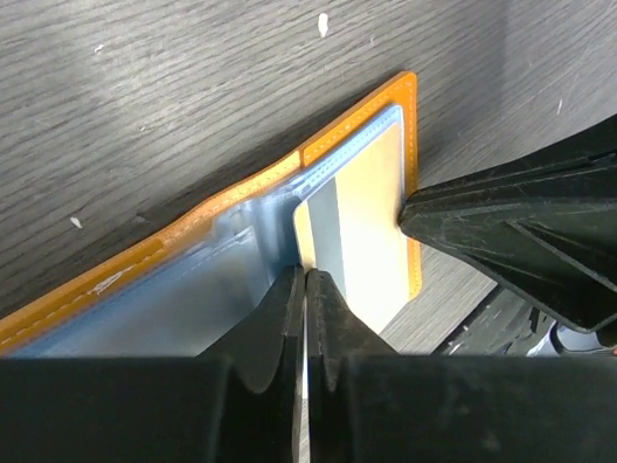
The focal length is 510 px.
(1) Seen from the camera, which is farther off, the spot at column 70, row 16 or the spot at column 550, row 16?
[A] the spot at column 70, row 16 [B] the spot at column 550, row 16
Solution: B
(2) How far does the spot at column 307, row 135 lie from the point of view of this shot?
[A] 147 millimeters [B] 286 millimeters
Solution: A
(3) How far back from the lens is the spot at column 601, row 2?
[A] 254 millimeters [B] 176 millimeters [C] 122 millimeters
Solution: A
(4) Relative to the camera, is the spot at column 299, row 109 farther off than the spot at column 184, row 40?
[A] No [B] Yes
Solution: B
